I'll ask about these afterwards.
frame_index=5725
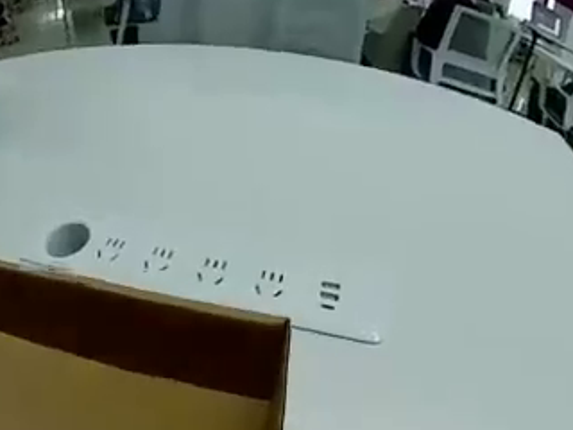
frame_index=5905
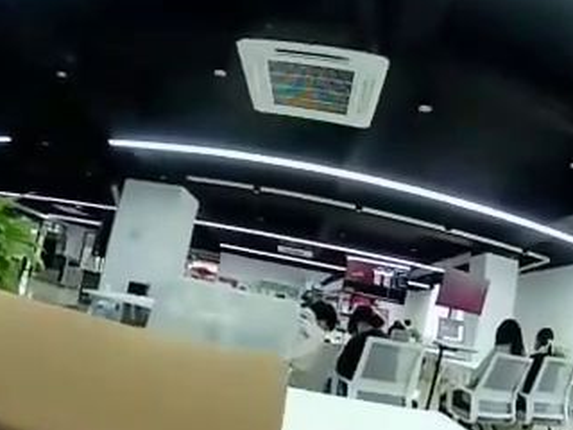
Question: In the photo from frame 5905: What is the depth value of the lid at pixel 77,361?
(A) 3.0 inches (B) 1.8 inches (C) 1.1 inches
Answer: (A) 3.0 inches

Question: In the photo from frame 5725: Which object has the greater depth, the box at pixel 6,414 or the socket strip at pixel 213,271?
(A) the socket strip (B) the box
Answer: (A) the socket strip

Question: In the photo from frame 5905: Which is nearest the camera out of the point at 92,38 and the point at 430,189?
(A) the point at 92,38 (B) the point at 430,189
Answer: (A) the point at 92,38

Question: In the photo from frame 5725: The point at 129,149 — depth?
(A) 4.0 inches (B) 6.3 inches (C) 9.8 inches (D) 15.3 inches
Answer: (D) 15.3 inches

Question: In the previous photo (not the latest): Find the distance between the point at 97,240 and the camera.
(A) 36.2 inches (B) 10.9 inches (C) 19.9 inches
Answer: (B) 10.9 inches

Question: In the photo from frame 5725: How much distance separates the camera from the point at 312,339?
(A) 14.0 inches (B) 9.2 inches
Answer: (B) 9.2 inches

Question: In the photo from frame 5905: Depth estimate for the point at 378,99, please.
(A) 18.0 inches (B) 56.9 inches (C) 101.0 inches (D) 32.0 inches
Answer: (C) 101.0 inches

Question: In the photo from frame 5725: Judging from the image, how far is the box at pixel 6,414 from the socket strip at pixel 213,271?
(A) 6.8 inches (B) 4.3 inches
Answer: (A) 6.8 inches

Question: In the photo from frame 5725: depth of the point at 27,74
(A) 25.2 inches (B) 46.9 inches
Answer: (A) 25.2 inches

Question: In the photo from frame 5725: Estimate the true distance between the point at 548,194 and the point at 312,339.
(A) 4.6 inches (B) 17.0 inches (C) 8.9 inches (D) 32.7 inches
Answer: (B) 17.0 inches

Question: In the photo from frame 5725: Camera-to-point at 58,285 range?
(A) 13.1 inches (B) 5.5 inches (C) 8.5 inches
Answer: (B) 5.5 inches

